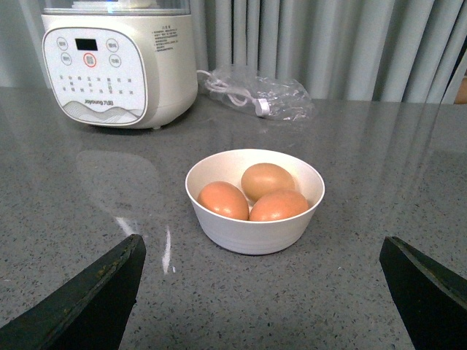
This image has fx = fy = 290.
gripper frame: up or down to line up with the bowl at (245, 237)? Down.
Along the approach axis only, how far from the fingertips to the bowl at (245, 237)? Roughly 8.9 cm.
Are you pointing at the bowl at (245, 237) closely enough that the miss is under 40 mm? no
